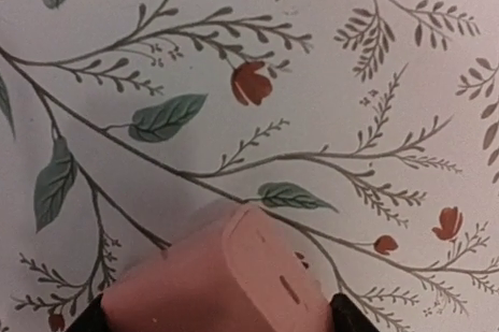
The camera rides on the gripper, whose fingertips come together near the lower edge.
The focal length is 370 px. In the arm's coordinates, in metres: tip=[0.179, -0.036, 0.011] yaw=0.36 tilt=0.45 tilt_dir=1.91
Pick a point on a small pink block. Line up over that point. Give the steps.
Small pink block: at (225, 311)
Spot straight below the gripper: (221, 317)
Offset right in the image ≈ 0.000 m
Offset up in the image ≈ 0.014 m
Image right, in the arm's axes = (cos(yaw), sin(yaw)) = (cos(0.36), sin(0.36)) = (0.936, 0.352)
Image up, in the arm's axes = (-sin(yaw), cos(yaw)) = (-0.352, 0.936)
Move = offset right · image right + offset up · image up = 0.000 · (0.936, 0.352) + 0.014 · (-0.352, 0.936) = (-0.005, 0.013) m
New position = tip + move = (0.179, -0.036) + (-0.005, 0.013) = (0.174, -0.023) m
Distance to move = √((-0.005)² + 0.013²) = 0.014 m
Already lined up (within 0.02 m)? 0.014 < 0.02, so yes
